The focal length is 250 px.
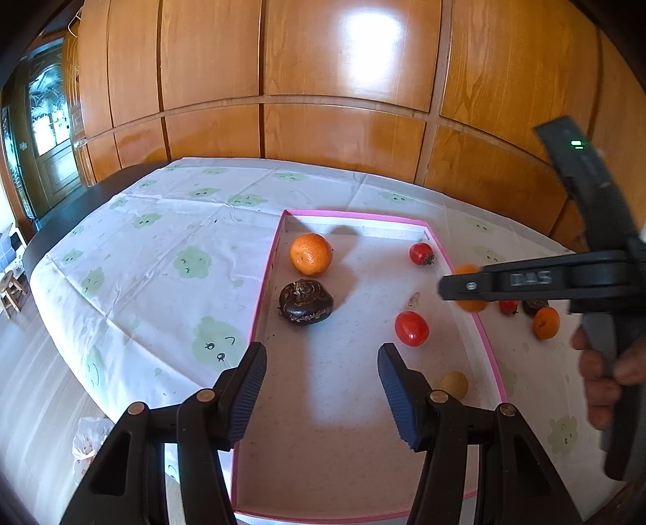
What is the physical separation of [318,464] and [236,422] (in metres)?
0.10

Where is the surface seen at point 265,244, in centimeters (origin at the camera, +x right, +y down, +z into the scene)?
(-6.8, -4.5, 29.3)

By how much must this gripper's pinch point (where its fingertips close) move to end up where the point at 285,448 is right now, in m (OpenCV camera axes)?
(-0.023, 0.075, 0.005)

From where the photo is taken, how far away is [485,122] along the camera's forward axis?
1.108ft

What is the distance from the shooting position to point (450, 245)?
325 millimetres

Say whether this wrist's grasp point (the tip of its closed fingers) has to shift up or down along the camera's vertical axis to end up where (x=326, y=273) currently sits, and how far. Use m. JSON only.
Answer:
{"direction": "up", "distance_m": 0.043}

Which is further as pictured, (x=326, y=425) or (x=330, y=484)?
(x=326, y=425)

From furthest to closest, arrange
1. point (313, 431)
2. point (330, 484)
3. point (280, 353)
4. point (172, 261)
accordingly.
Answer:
point (172, 261) → point (280, 353) → point (313, 431) → point (330, 484)

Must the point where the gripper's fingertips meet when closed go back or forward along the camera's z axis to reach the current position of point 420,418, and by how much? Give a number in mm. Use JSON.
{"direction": "back", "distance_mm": 64}

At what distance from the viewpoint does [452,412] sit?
0.06 metres

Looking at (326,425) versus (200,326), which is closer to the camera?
(326,425)

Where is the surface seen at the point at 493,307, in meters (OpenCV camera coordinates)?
(0.206, 0.032, 0.244)

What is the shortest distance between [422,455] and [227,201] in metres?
0.41

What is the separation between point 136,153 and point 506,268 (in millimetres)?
1085

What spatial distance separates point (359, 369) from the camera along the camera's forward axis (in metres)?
0.18

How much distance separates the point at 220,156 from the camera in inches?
23.31

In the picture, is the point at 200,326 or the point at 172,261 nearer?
the point at 200,326

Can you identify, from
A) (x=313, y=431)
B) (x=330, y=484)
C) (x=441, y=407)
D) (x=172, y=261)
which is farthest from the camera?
(x=172, y=261)

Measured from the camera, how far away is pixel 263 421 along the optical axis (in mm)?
147

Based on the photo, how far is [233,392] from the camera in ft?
0.25

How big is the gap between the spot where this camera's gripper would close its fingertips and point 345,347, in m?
0.07

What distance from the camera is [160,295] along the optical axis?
0.737ft

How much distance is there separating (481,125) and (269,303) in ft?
1.68

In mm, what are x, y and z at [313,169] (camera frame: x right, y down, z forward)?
(-17, -236, 487)

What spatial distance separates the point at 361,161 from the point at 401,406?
52.6 centimetres

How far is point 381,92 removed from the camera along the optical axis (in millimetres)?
379

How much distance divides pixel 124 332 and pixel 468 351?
1.088ft
